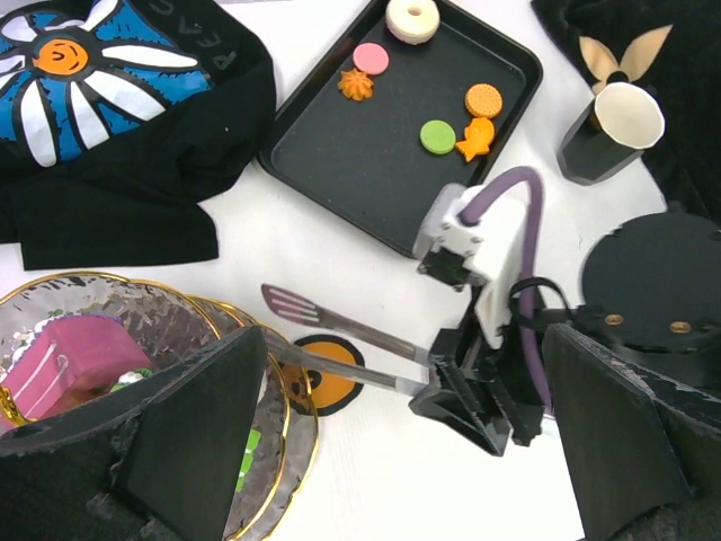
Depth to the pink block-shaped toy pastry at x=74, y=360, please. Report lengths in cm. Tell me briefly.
About 21.3cm from the camera.

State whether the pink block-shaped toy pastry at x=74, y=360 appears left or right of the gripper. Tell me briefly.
Going by the photo, left.

